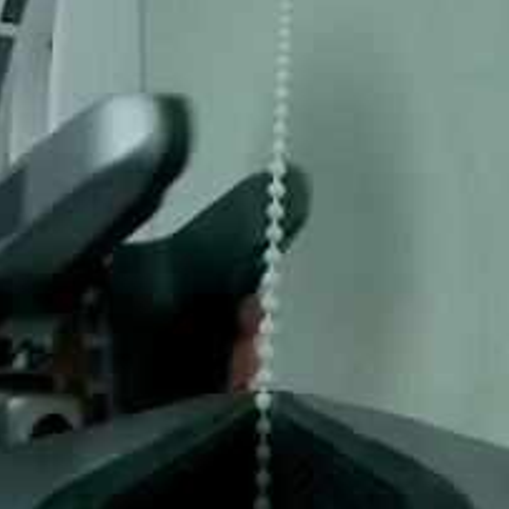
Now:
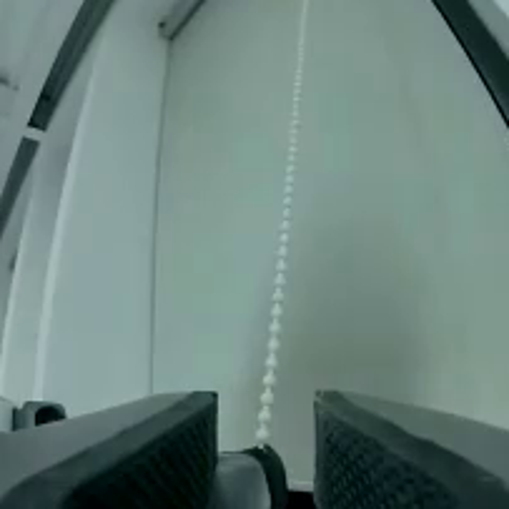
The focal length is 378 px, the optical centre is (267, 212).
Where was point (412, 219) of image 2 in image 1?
[410, 37]
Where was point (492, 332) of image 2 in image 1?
[491, 132]
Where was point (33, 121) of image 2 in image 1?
[6, 16]
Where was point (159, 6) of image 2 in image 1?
out of view
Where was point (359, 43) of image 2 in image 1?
out of view
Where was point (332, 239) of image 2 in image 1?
[331, 66]
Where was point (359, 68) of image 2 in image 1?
out of view
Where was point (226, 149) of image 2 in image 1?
[216, 1]
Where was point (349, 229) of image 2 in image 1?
[348, 54]
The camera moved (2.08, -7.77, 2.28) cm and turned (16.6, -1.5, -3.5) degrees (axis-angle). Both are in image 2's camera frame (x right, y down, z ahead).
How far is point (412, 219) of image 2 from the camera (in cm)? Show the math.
In image 1: (410, 37)
Lens distortion: too large to triangulate
Depth ~ 41.4 cm
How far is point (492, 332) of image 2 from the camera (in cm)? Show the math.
In image 1: (491, 132)
Lens distortion: too large to triangulate
Depth ~ 31.4 cm
